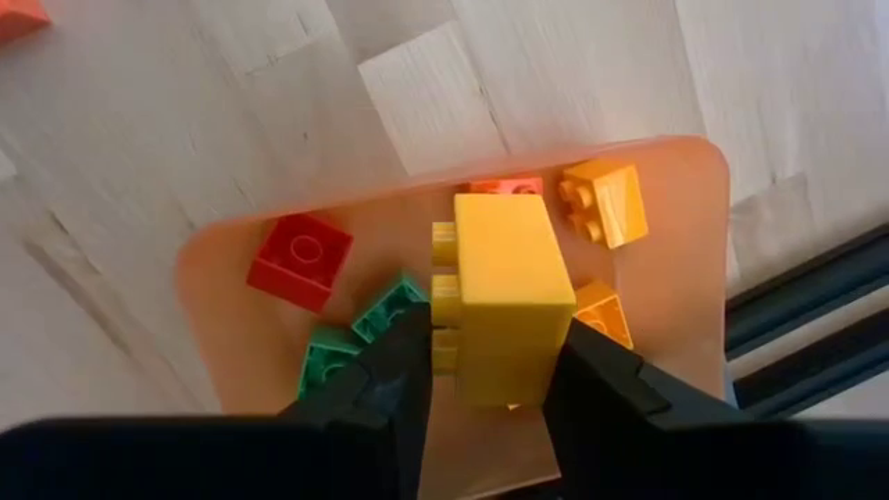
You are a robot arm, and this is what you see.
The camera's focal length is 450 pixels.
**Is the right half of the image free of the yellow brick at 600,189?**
No

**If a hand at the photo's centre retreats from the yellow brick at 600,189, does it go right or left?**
Left

